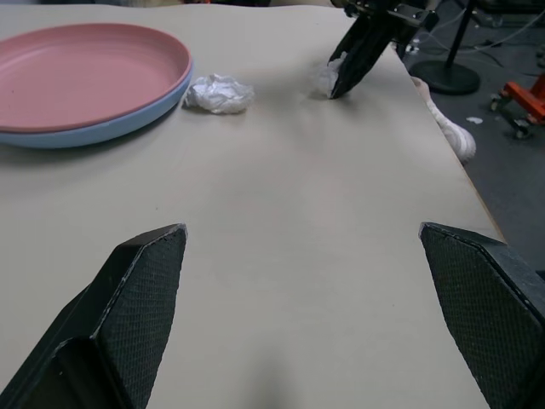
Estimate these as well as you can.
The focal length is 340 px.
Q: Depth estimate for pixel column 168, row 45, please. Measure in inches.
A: 13.4 inches, roughly.
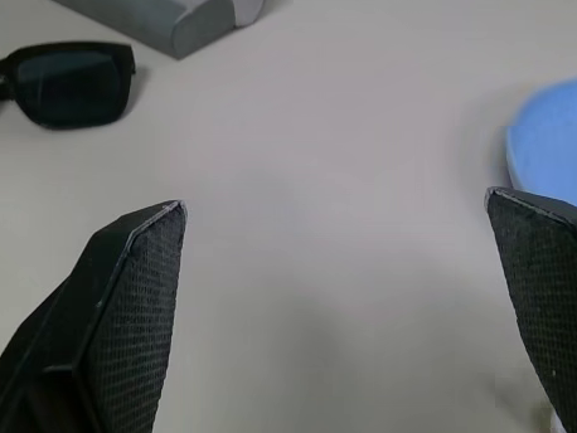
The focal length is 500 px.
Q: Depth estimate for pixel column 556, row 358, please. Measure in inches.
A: 3.1 inches, roughly.
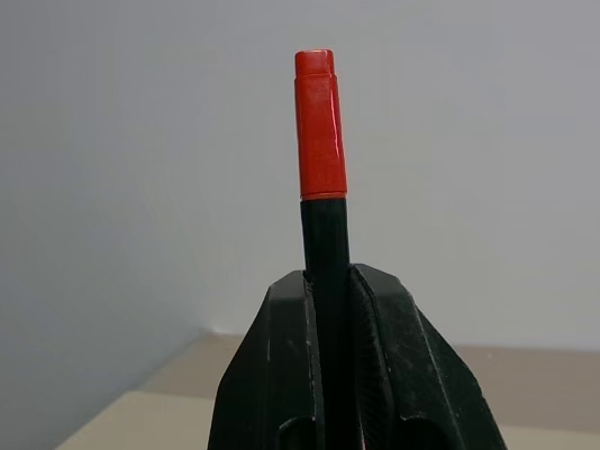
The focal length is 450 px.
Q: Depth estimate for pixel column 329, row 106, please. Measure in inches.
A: 4.0 inches, roughly.
